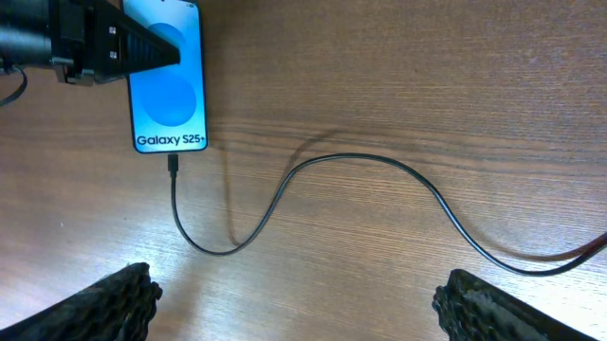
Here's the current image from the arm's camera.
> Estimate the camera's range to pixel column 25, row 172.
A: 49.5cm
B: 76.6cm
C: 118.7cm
A
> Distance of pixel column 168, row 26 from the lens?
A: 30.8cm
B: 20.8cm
A
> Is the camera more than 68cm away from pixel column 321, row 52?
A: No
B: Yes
A
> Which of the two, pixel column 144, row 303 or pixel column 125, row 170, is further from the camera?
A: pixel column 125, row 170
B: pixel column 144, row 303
A
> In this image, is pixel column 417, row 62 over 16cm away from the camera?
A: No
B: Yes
B
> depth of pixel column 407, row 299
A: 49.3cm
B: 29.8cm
B
